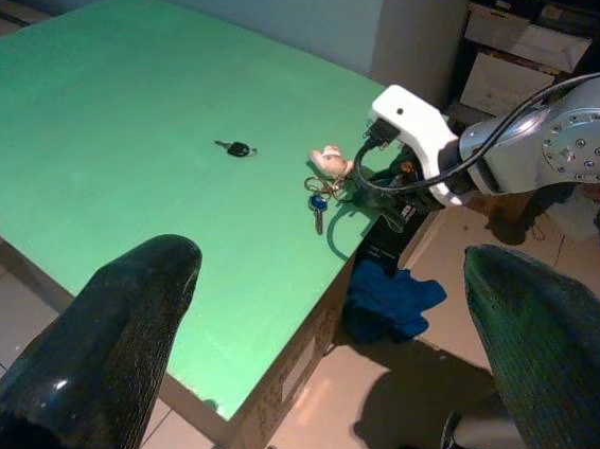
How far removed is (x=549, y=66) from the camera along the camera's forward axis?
89.8cm

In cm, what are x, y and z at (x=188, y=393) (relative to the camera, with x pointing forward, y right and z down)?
(30.5, -8.0, 12.1)

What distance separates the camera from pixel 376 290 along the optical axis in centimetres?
93.6

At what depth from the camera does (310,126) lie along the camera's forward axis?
20.13 inches

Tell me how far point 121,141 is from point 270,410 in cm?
44.1

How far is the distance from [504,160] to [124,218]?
0.326 metres

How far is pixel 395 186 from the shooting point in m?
0.367

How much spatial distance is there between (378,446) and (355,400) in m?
0.086

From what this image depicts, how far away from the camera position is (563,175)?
288mm

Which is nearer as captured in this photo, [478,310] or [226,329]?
[478,310]

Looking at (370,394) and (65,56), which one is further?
(370,394)

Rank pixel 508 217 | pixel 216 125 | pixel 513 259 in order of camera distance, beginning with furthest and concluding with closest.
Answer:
pixel 508 217
pixel 216 125
pixel 513 259

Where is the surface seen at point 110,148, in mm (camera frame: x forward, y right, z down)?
(462, -205, -82)

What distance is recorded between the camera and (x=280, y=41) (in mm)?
639

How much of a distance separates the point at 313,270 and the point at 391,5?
0.375 m

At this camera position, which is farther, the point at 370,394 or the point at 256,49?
the point at 370,394

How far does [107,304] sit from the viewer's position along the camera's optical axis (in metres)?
0.065

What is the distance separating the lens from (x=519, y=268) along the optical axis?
0.084 metres

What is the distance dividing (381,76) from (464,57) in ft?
1.569

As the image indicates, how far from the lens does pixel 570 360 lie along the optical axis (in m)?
0.066

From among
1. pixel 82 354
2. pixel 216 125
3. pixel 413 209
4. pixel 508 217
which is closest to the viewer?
pixel 82 354

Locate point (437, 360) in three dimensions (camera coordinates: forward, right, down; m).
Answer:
(0.876, 0.278, 0.276)

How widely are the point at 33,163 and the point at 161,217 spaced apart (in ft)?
0.525
